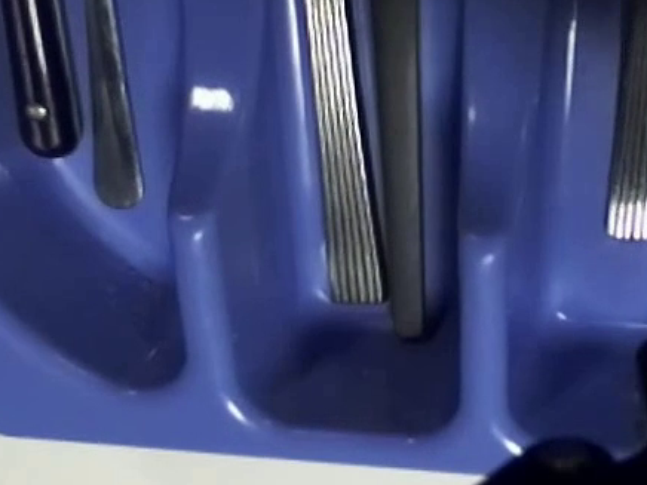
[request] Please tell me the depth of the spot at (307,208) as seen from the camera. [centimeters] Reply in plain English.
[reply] Maybe 28.4cm.
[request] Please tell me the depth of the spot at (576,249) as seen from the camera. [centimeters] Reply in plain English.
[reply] About 26.8cm from the camera.
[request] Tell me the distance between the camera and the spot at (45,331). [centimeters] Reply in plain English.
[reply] Looks like 28.0cm.
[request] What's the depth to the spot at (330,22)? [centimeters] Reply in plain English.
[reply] 25.4cm or so.
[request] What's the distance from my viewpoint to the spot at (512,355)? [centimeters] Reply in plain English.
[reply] About 24.9cm.
